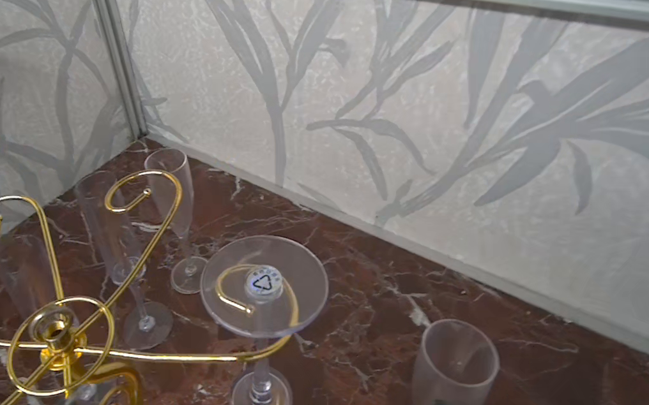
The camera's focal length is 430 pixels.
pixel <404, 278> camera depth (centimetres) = 68.2
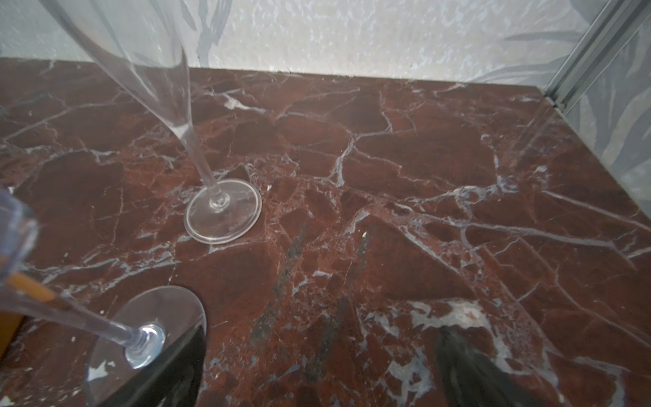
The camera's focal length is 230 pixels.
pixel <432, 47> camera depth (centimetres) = 36.3
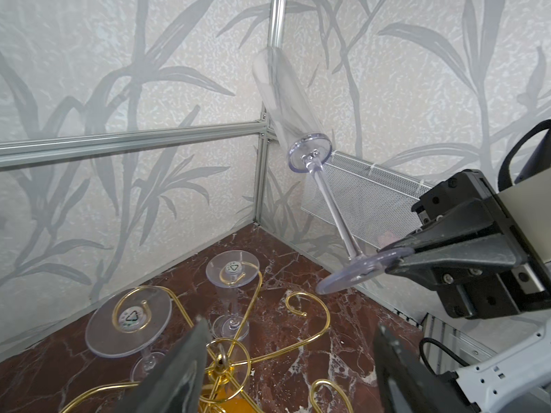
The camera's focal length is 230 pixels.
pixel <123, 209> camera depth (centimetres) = 62.2
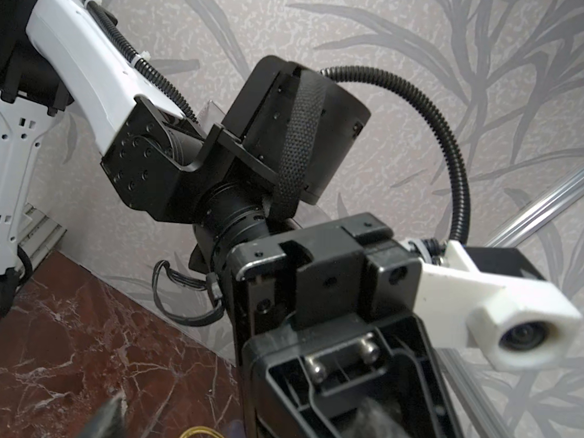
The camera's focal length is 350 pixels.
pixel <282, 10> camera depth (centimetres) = 59.6
